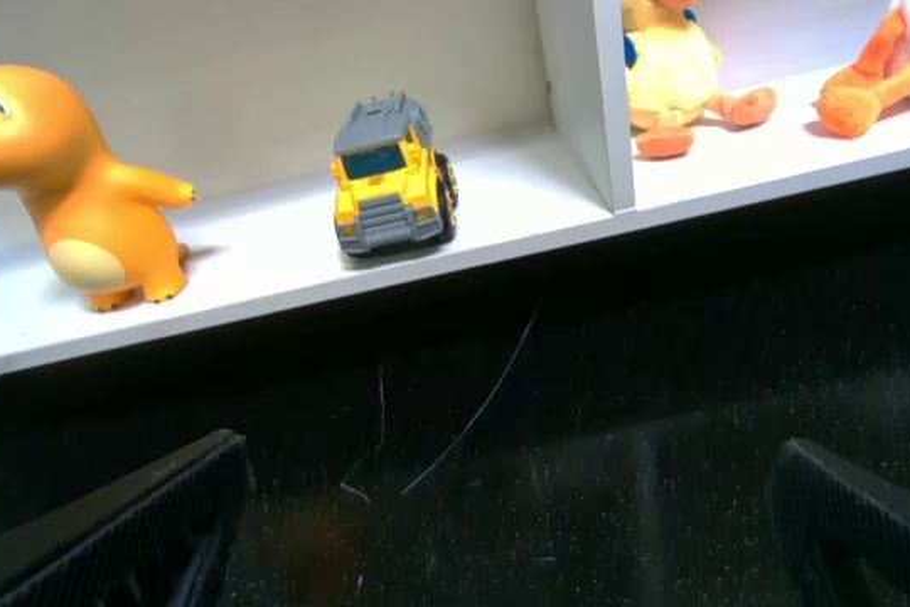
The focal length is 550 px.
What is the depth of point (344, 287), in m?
0.308
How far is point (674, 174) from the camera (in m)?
0.311
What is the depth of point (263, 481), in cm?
31.7
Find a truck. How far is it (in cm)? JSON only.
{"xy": [391, 177], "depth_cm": 28.8}
